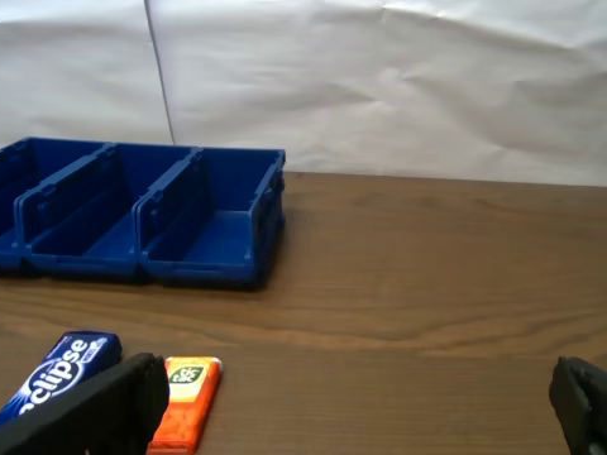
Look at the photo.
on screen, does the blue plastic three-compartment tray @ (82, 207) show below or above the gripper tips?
Above.
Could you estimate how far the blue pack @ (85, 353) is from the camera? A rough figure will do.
279 mm.
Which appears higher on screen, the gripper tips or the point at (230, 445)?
The gripper tips.
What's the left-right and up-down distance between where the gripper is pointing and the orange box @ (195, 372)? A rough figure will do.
Left by 117 mm, down by 144 mm.
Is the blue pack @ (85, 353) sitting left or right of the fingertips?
Left.
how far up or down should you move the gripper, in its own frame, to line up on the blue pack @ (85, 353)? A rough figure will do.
Down by 132 mm.
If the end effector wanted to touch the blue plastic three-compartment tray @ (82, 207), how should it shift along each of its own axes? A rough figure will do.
Left by 289 mm, down by 102 mm, forward by 298 mm.
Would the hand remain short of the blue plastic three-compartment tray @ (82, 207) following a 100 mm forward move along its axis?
Yep.
